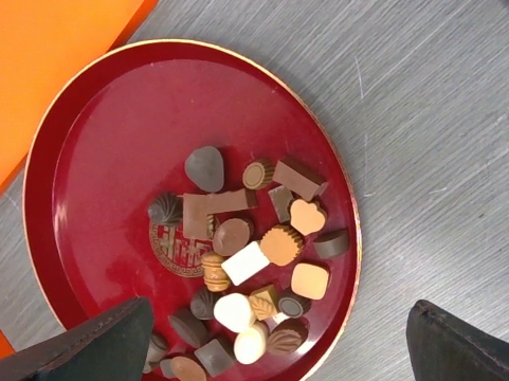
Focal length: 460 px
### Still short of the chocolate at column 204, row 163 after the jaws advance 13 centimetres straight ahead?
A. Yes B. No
A.

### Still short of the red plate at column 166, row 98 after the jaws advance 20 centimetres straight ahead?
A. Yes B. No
A.

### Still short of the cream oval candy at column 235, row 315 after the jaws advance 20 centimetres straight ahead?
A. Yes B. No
B.

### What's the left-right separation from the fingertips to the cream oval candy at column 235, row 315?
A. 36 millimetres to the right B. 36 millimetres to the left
B.

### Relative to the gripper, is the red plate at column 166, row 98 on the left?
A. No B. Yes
B.

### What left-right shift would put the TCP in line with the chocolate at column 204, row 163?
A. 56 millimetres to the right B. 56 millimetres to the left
B.

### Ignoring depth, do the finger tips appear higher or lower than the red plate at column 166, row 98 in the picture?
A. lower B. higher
A.

